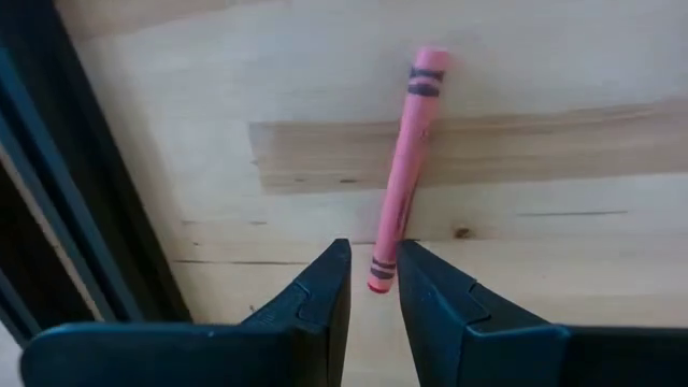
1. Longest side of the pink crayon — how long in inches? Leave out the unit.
3.2
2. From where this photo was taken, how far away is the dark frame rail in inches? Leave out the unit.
4.4
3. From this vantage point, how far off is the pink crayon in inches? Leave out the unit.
4.0
